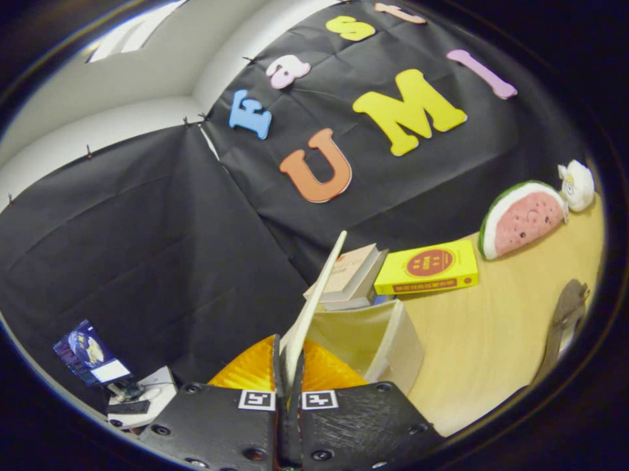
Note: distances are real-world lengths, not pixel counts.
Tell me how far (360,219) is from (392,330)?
709 mm

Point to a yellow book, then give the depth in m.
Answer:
[428,267], 0.508 m

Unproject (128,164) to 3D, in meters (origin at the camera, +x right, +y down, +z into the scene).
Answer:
(-0.985, -0.456, 0.731)

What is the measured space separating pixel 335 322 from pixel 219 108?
1.433 meters

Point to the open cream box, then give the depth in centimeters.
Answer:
[386,337], 23.1 centimeters

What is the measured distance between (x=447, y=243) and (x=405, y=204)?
11.08 inches

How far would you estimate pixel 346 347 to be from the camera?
0.394 meters

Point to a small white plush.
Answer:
(577, 185)

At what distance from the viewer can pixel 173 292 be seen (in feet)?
2.672

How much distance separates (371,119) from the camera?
0.684 metres

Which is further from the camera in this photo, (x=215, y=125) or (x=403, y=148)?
(x=215, y=125)

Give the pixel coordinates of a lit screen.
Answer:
[94, 360]

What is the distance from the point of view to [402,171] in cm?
72.8

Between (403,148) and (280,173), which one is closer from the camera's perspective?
(403,148)

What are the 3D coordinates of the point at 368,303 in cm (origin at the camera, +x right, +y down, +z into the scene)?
(14.7, 20.7, 52.2)

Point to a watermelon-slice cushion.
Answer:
(520, 219)

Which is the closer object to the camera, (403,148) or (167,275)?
(403,148)

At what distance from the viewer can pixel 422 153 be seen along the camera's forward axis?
655mm

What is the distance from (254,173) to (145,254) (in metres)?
0.757

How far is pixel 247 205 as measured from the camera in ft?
3.794

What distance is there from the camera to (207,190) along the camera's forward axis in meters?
1.043

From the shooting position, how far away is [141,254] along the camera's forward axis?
2.428 ft
